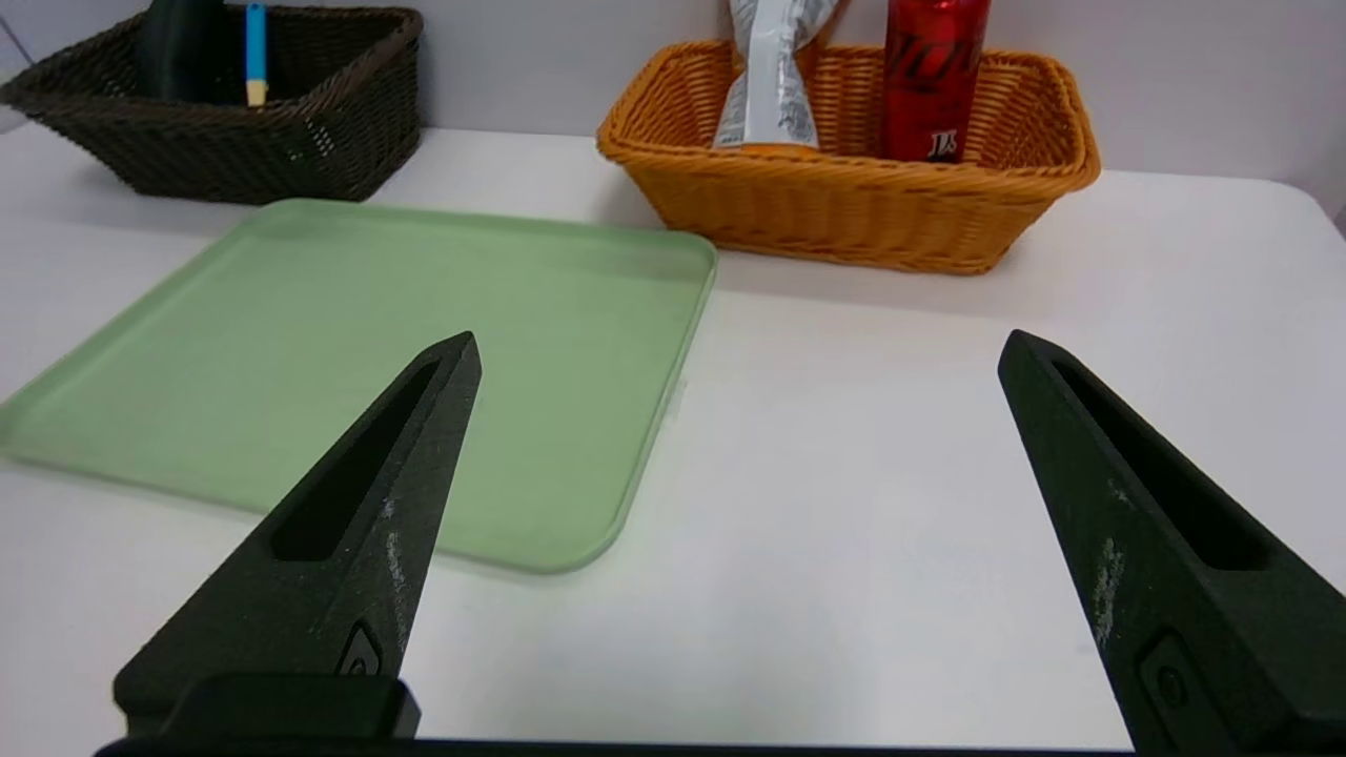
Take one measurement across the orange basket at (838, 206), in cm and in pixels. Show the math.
Real size ≈ 27.6 cm
Opposite edges: (599, 148), (1100, 167)
Size in pixels = √((1100 − 599)² + (167 − 148)²) = 501 px
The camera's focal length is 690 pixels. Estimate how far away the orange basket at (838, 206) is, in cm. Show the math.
Distance = focal length × real size ÷ size in pixels = 690 × 27.6 ÷ 501 = 38.0 cm
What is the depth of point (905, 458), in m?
0.344
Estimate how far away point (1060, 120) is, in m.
0.410
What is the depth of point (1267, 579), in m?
0.074
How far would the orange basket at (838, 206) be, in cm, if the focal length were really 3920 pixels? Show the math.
Distance = focal length × real size ÷ size in pixels = 3920 × 27.6 ÷ 501 = 216.0 cm
